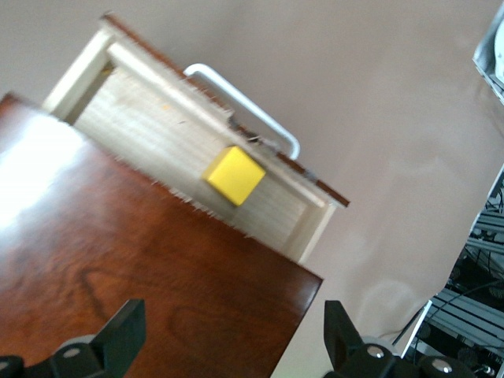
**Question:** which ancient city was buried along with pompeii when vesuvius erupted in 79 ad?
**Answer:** herculaneum

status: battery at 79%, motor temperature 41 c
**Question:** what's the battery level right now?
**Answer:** the battery is at 79%.

**Question:** Let's figure out how wide the block at (234,175) is. [millimeters] Roughly is fine. Reply in plain English.
**Answer:** 57 mm

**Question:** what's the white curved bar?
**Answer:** it's the handle on the front of the drawer.

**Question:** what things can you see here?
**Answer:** a wooden cabinet, an open drawer with a handle, a yellow block, black gripper fingers and some metal framing

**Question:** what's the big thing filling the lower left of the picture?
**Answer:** it's the shiny dark brown wooden top of a piece of furniture.

